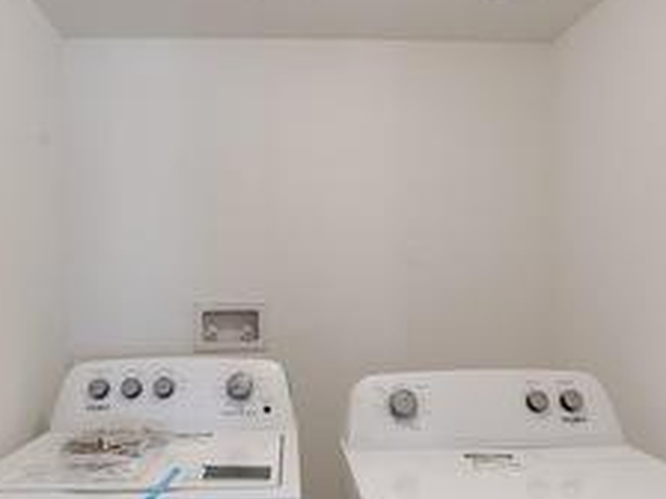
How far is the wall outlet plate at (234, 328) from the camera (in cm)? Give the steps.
Edge pixels: (197, 328), (264, 328)
Physical size ≈ 24.0 cm
Apparent size = 264 − 197 = 67 px
Focal length ≈ 600 px
Distance from the camera = focal length × physical size ÷ apparent size = 600 × 24.0 ÷ 67 = 214.9 cm
